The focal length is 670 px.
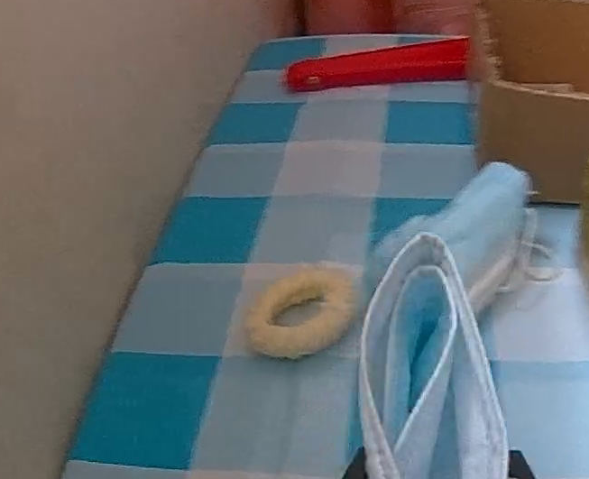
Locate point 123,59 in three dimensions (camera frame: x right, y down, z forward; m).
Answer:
(-0.082, -0.083, 0.299)

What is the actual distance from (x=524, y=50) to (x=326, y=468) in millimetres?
302

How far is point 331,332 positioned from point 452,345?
0.134m

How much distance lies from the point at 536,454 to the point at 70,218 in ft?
0.645

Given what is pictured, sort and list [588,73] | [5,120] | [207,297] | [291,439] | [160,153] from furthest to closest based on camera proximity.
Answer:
[588,73] → [160,153] → [207,297] → [291,439] → [5,120]

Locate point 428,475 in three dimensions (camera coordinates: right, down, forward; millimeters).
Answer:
(26, 47, 125)

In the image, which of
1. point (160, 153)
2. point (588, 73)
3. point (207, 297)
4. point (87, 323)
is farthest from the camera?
point (588, 73)

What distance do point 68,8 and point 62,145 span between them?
54mm

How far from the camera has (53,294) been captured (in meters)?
0.245

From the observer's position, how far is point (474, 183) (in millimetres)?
289

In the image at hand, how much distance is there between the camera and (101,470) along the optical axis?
0.235 metres

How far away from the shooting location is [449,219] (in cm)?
27.3

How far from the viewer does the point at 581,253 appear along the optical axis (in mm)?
276

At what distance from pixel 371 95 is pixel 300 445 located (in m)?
0.278

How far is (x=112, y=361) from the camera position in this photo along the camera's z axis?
0.919ft

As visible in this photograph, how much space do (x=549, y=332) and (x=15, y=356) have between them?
207 millimetres

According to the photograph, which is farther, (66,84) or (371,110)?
(371,110)

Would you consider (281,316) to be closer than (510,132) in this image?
Yes

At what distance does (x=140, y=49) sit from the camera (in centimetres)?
31.5

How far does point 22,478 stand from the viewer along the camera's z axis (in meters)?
0.212

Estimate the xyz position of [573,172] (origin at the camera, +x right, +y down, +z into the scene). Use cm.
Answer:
(13.6, -3.5, 31.1)

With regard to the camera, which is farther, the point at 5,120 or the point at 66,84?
the point at 66,84

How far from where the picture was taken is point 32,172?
23.0 centimetres
